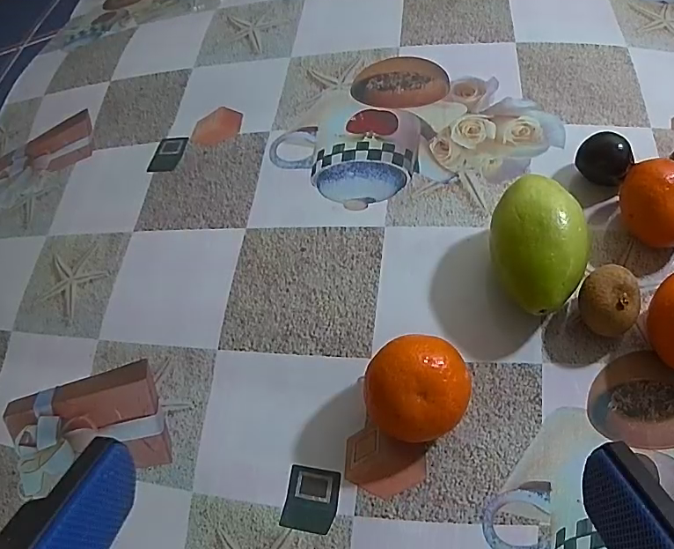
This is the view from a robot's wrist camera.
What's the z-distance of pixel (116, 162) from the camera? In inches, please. It's roughly 11.6 in from the lens.
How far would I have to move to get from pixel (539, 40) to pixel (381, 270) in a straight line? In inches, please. Somewhere around 6.5 in.
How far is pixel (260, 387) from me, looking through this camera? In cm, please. Estimated at 21.1 cm.
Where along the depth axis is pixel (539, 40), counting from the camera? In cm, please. Maybe 26.6 cm.
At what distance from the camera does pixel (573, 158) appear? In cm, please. That's 23.0 cm.
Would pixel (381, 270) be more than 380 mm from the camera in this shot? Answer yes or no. No
